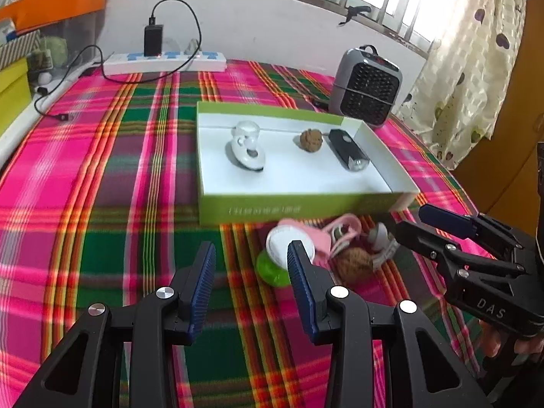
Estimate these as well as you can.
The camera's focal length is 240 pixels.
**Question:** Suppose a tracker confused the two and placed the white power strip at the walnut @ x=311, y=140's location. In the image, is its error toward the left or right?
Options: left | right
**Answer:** right

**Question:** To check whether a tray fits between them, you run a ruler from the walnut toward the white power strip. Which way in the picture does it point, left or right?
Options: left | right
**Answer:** left

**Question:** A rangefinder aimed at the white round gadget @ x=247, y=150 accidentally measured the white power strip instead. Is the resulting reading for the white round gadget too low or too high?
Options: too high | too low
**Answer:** too high

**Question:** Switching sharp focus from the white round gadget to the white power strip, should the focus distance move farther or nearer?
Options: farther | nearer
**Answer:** farther

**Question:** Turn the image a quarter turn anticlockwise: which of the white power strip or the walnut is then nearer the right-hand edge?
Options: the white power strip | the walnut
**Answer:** the walnut

